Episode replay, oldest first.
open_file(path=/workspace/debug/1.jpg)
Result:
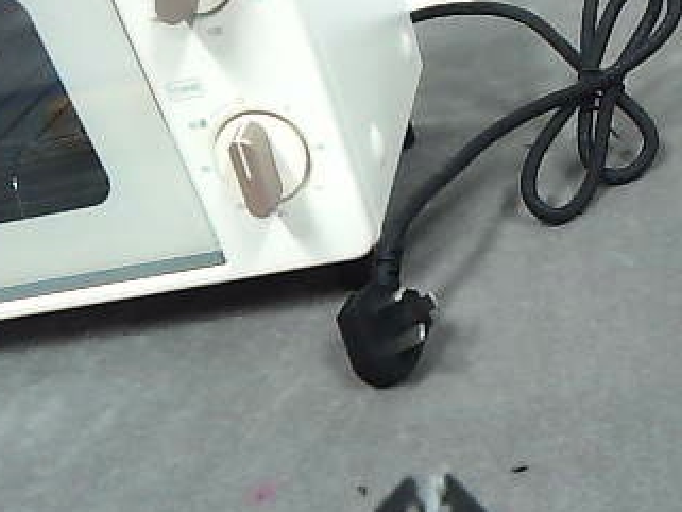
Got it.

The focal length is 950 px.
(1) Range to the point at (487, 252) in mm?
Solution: about 420 millimetres
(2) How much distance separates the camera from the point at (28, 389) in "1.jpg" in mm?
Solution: about 430 millimetres
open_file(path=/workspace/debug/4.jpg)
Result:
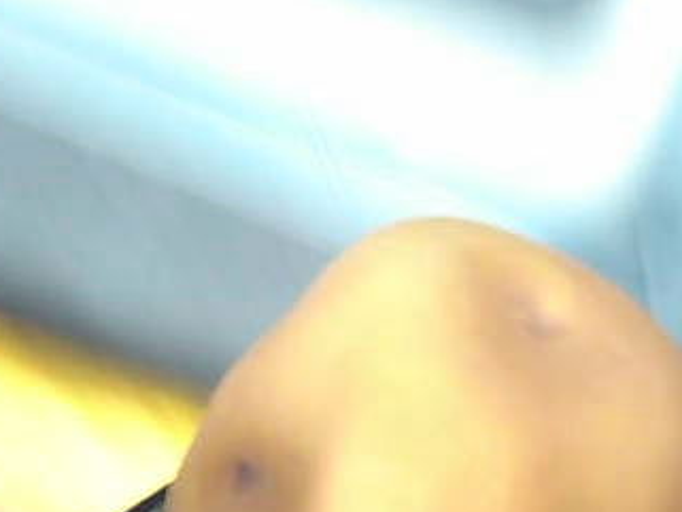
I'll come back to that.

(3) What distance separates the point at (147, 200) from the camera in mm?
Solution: about 266 millimetres
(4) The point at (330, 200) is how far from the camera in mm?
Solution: about 253 millimetres
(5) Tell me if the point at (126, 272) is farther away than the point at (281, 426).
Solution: yes
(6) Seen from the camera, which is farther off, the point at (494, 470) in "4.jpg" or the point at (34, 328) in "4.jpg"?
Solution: the point at (34, 328) in "4.jpg"
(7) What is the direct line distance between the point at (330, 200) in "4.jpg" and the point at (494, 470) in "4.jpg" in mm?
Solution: about 175 millimetres
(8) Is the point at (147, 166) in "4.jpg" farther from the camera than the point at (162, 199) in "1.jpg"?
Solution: no
